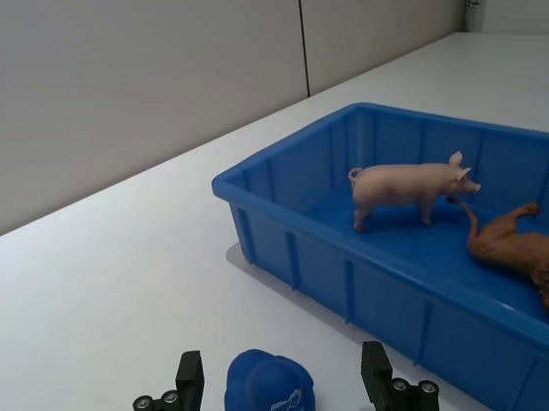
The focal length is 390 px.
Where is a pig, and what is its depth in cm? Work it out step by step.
Position in the image: (379, 185)
Endpoints: (354, 202), (475, 183)
Apparent span = sqrt((475 - 354)^2 + (202 - 183)^2) = 122 px
True span: about 9.1 cm
Depth = focal length * true span / apparent span = 390 * 9.1 / 122 = 29.1 cm
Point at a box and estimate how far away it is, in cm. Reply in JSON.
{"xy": [405, 281], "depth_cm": 17.4}
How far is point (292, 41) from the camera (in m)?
0.550
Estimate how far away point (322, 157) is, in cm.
33.8
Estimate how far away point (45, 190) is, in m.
0.415
